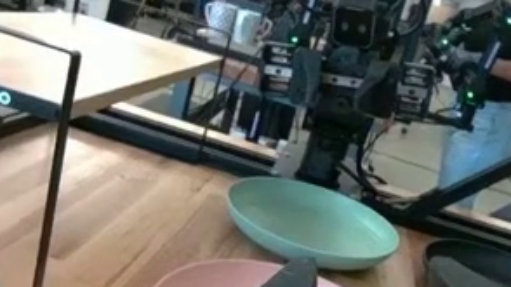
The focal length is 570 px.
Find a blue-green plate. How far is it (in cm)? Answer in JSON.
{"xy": [303, 221], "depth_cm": 65.8}
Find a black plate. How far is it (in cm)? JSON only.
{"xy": [496, 258], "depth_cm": 71.6}
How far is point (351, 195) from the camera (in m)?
0.779
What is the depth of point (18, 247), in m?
0.451
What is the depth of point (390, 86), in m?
0.575
